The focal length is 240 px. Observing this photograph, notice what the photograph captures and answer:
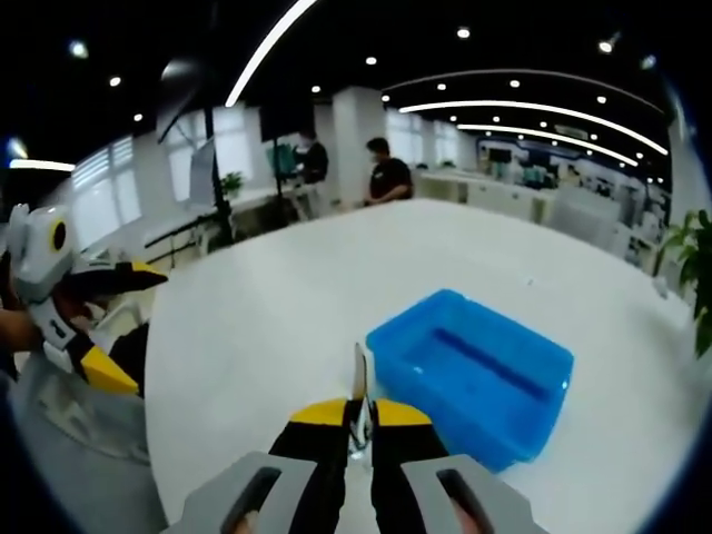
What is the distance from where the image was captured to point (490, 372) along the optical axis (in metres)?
0.210

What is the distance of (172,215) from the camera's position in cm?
305.6

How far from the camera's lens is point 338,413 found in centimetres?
8.4

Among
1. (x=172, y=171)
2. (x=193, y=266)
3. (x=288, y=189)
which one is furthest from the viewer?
(x=172, y=171)

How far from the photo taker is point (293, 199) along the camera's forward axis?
2120mm

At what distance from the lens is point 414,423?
0.078 meters

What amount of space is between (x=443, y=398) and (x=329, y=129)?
4.765 metres

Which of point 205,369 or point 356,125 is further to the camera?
point 356,125

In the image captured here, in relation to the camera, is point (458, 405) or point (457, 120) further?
point (457, 120)

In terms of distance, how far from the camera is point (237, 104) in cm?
279.0

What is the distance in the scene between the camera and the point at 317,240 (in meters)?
0.605

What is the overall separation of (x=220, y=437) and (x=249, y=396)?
5.8 centimetres

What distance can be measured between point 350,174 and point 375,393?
3961 millimetres

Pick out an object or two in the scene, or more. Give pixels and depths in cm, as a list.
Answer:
- tweezers [358,389]: 9.6 cm
- container [473,373]: 21.3 cm

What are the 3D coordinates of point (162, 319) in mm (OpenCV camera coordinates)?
(-369, 68, 326)

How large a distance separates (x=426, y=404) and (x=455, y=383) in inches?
2.31

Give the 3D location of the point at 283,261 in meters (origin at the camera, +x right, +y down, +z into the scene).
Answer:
(-0.168, -0.048, 0.501)

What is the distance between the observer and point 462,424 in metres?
0.138
